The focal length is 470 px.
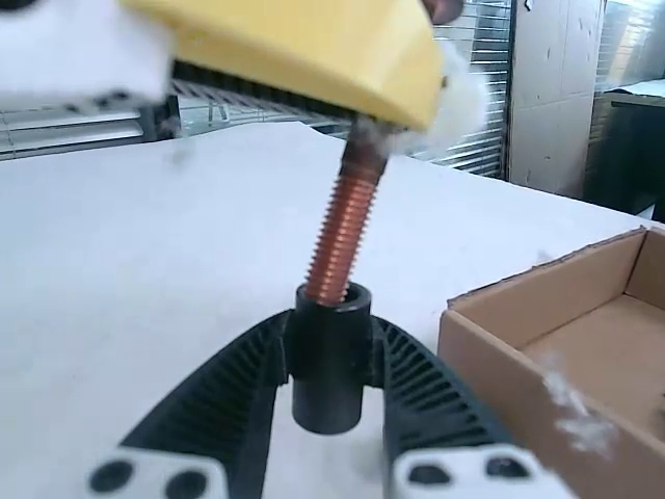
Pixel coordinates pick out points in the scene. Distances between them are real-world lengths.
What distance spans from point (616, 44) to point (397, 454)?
142.0 centimetres

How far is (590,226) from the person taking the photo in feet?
1.24

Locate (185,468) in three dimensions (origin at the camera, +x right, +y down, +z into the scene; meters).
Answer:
(-0.024, 0.033, 0.072)

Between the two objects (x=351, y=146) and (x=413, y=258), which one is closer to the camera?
(x=351, y=146)

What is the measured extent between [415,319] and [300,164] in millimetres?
301

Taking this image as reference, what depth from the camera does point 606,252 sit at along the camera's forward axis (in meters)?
0.25

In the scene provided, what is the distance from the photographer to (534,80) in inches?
42.47

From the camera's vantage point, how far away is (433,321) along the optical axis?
24.8cm

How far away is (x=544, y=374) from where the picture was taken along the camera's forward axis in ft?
0.48

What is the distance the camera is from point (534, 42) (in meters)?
1.02

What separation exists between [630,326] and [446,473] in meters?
0.22

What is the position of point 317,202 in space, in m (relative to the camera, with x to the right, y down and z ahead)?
(-0.021, -0.042, 0.407)

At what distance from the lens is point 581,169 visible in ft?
4.41

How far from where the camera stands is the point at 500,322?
209 mm

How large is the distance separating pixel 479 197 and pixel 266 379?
372 mm

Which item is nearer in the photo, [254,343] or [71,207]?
[254,343]

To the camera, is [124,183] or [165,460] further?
[124,183]
